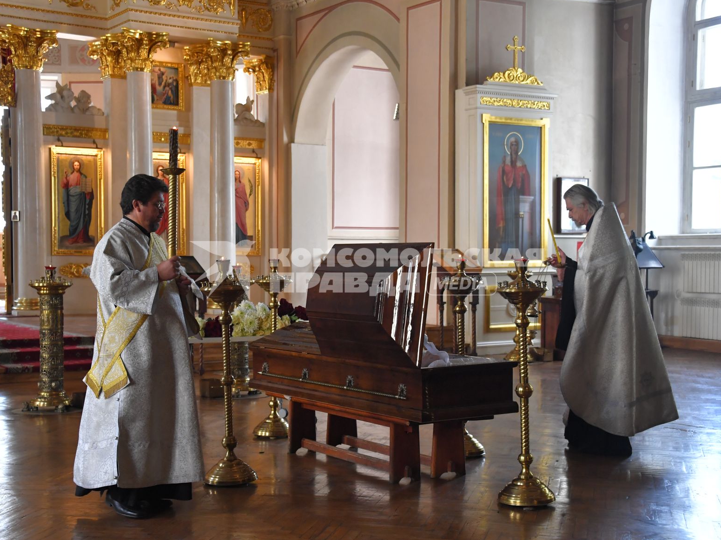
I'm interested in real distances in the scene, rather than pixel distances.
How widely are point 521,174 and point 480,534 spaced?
24.3 ft

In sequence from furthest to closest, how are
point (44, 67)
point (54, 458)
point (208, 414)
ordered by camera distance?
point (44, 67)
point (208, 414)
point (54, 458)

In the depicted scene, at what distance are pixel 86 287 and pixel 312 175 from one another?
12.4 feet

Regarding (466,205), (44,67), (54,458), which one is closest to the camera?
(54,458)

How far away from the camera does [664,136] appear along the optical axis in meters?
12.2

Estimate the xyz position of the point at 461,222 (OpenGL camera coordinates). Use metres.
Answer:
(1.19, 0.56, -11.02)

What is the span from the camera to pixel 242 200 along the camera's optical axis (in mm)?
14551

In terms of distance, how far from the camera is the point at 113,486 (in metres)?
4.67

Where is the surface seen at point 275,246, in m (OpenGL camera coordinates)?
(-1.33, 0.36, -14.70)

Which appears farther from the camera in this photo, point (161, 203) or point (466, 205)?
point (466, 205)

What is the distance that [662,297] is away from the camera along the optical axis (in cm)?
1212

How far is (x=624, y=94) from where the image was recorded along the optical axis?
12.3 meters

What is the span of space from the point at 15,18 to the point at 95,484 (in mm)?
9538

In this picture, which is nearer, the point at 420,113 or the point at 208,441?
the point at 208,441

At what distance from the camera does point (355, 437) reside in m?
6.17

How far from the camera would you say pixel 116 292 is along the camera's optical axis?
4448mm

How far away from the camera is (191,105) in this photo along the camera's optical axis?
13.8 metres

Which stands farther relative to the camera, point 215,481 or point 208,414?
point 208,414

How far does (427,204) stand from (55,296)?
16.3 feet

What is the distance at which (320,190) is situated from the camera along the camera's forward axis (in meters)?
14.7

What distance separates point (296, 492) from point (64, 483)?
4.38 ft

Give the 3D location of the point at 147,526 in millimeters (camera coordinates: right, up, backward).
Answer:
(-1014, -1222, -4485)

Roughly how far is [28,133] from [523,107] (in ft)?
21.8
